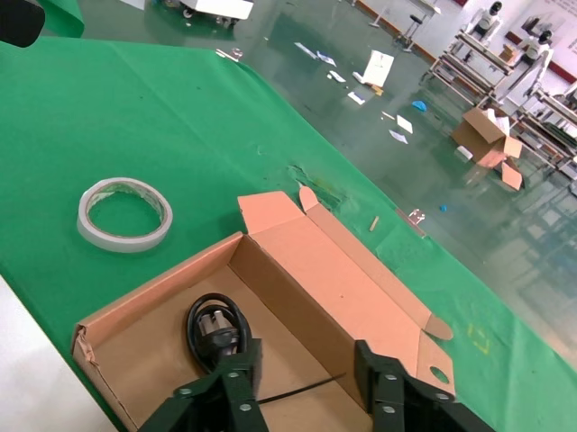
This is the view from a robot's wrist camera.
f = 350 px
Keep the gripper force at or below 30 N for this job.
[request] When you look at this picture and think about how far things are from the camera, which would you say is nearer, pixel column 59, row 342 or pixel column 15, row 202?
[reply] Pixel column 59, row 342
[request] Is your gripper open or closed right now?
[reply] Your gripper is open, with a gap between its two black fingers.
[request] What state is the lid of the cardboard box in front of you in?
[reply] Open, folded back
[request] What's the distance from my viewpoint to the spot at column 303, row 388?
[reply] Approximately 34.1 cm
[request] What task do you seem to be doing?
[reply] You seem to be packing a black cable into a box or taking it out.
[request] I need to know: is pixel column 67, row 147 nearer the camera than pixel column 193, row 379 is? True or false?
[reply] False
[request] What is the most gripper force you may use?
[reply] 30 N
